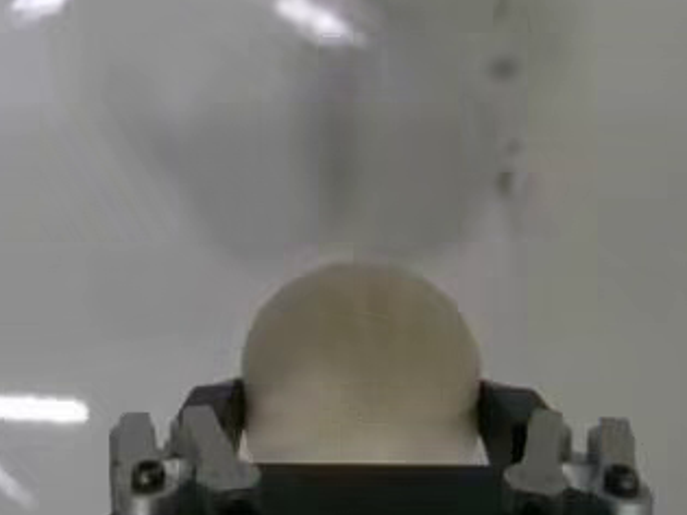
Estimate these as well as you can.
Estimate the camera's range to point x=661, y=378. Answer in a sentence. The estimated depth of point x=661, y=378 from the camera is 0.366 metres.
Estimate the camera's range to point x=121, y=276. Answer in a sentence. The estimated depth of point x=121, y=276 from the camera is 0.310 metres.
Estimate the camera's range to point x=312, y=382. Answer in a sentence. The estimated depth of point x=312, y=382 from the camera is 0.219 metres.
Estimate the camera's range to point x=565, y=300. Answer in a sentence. The estimated depth of point x=565, y=300 from the camera is 0.351 metres.
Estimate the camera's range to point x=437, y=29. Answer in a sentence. The estimated depth of point x=437, y=29 from the camera is 0.331 metres.
